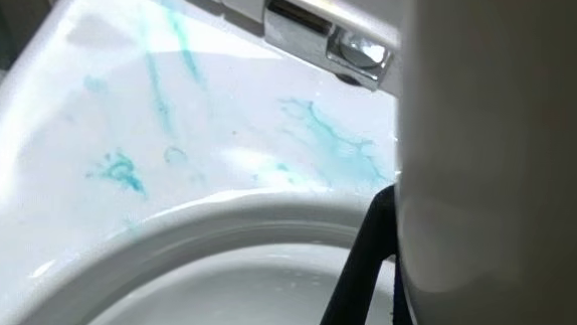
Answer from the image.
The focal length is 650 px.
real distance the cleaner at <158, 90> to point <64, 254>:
7.9cm
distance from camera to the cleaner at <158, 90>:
29.8cm
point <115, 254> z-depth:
27.8cm
